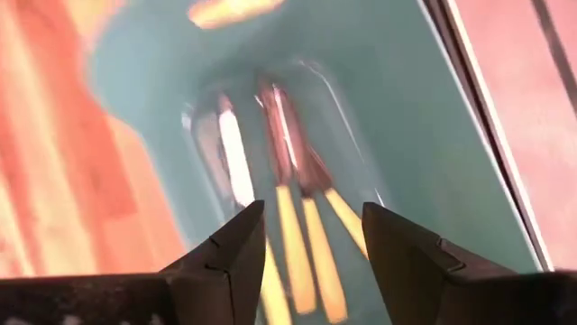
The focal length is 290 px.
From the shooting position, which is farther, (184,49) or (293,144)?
(293,144)

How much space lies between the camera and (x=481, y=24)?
1342 mm

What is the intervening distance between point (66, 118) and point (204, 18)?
0.514 ft

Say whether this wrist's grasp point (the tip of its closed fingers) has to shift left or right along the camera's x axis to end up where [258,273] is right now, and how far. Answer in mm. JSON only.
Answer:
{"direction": "left", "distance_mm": 21}

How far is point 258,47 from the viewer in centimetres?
23.4

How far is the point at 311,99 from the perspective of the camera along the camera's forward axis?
0.896 ft

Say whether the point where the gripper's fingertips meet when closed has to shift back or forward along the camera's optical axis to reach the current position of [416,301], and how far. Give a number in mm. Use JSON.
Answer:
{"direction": "back", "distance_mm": 39}

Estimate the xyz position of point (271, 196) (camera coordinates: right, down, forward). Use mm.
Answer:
(-20, 30, 260)

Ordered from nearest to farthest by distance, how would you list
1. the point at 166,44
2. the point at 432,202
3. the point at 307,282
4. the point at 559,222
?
the point at 166,44, the point at 432,202, the point at 307,282, the point at 559,222

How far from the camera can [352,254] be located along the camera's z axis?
264 millimetres

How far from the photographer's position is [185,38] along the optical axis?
0.639ft

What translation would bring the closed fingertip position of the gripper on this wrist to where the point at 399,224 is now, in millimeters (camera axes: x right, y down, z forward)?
(20, 0, -24)

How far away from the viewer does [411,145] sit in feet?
0.772

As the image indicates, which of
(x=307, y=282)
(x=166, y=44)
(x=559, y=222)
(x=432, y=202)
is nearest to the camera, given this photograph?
(x=166, y=44)

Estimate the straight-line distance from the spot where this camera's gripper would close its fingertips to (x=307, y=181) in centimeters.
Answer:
15.6

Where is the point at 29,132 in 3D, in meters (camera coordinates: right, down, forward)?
(-0.218, -0.024, 0.238)

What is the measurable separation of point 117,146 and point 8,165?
8.3 centimetres

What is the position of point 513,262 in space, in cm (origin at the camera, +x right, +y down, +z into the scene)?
(13.2, 6.0, 17.5)

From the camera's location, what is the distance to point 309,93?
27.3cm

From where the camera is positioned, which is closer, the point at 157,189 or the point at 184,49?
the point at 184,49

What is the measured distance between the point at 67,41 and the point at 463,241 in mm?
357

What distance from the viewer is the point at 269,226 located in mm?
257

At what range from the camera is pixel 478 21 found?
1.340 m

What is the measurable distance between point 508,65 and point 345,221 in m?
1.519

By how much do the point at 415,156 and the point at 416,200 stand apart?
0.133ft

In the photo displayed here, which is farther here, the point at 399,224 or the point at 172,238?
the point at 172,238

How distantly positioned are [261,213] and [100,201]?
0.700 ft
